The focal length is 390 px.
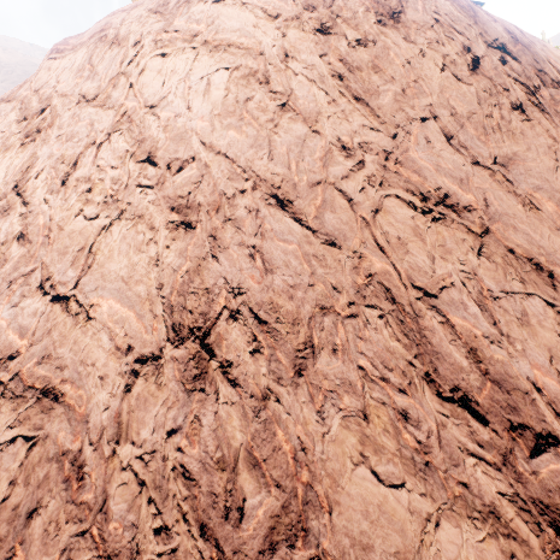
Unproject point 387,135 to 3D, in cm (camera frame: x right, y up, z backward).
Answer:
(112, 148, -396)

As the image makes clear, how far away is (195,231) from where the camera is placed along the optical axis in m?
3.75

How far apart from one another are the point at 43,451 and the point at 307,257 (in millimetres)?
2494

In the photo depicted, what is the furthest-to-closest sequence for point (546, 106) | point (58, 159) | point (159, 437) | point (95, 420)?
1. point (58, 159)
2. point (546, 106)
3. point (95, 420)
4. point (159, 437)

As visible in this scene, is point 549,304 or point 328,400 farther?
point 549,304

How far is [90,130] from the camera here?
5.18 meters

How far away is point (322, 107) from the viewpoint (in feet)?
14.0

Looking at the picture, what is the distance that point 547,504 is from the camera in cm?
221

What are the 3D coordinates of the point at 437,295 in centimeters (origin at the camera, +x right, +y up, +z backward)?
(129, -13, -305)

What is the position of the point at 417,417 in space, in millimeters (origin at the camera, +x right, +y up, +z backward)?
(956, -955, -2562)

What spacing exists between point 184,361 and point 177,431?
20.7 inches

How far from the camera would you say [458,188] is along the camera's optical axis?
11.9 ft

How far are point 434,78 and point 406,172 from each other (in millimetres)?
1386

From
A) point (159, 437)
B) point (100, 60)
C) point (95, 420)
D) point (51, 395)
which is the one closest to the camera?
point (159, 437)

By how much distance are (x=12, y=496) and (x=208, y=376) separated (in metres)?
1.54

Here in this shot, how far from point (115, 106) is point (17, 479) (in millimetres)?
4382

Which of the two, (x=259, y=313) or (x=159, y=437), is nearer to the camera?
(x=159, y=437)

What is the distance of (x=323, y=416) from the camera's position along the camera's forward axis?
2644 millimetres

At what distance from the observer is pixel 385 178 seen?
3704 millimetres

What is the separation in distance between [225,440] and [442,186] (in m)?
2.96

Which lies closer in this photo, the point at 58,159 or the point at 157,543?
the point at 157,543

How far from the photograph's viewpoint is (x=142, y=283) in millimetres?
3593

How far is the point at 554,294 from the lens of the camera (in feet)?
10.2
